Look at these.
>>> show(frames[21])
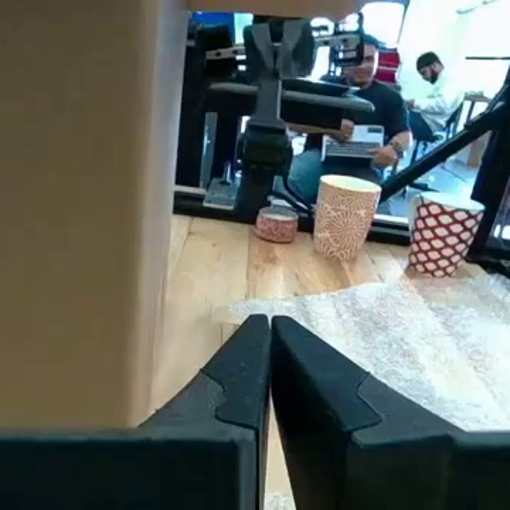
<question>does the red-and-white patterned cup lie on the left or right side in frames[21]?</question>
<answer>Right</answer>
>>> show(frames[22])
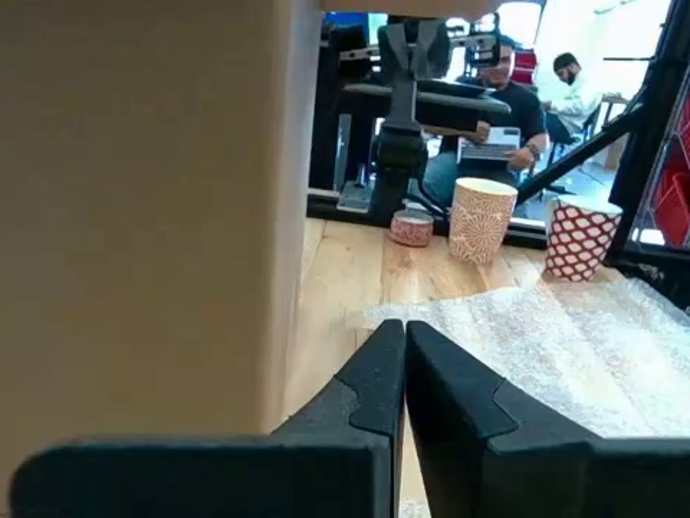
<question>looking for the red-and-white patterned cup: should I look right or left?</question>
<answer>Right</answer>
